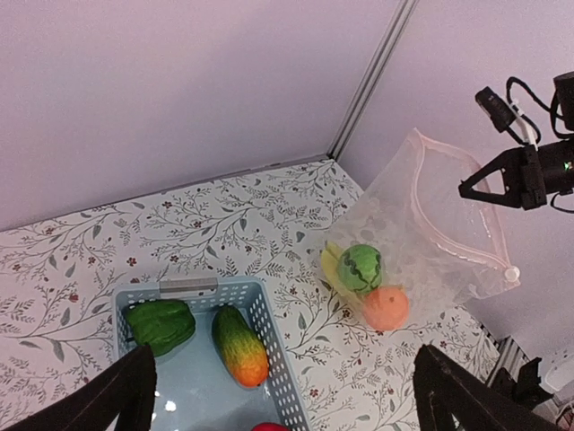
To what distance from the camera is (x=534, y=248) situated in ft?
1.723

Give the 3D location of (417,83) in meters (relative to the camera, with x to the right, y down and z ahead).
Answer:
(0.326, -0.312, 0.657)

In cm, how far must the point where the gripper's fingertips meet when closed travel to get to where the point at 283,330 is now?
39.9

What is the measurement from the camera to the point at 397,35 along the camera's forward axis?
0.644 metres

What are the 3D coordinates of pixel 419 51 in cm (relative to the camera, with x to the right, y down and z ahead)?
(32.8, -38.8, 62.5)

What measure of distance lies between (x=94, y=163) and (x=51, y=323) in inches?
10.82

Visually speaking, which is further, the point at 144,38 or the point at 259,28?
the point at 259,28

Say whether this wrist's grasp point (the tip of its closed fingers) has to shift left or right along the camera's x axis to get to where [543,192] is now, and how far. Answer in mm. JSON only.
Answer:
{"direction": "right", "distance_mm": 269}

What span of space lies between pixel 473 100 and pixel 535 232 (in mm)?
325

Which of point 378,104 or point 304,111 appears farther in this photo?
point 378,104

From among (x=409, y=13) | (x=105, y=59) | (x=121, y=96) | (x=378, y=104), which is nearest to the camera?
(x=105, y=59)

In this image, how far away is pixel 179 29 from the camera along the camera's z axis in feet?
1.272

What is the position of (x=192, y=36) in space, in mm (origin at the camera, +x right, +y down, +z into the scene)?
(-143, -273, 409)

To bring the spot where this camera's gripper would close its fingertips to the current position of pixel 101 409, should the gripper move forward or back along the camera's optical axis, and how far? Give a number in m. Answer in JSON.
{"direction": "back", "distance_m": 0.035}

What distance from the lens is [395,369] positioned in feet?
1.538

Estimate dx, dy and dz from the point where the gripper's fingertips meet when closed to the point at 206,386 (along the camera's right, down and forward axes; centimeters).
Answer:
(-10.8, 19.0, 27.4)

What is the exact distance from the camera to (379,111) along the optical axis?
76.4cm

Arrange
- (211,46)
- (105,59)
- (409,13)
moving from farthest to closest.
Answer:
(409,13)
(211,46)
(105,59)

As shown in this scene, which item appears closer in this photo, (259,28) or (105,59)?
(105,59)

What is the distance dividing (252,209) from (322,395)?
382 millimetres

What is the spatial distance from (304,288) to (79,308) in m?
0.381

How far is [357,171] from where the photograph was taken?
87.5 centimetres

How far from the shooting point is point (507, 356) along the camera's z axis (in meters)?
0.551

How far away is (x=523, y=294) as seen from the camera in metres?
0.562

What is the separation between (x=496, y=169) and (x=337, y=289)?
0.323m

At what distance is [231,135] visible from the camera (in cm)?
62.3

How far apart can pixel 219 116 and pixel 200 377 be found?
1.504 feet
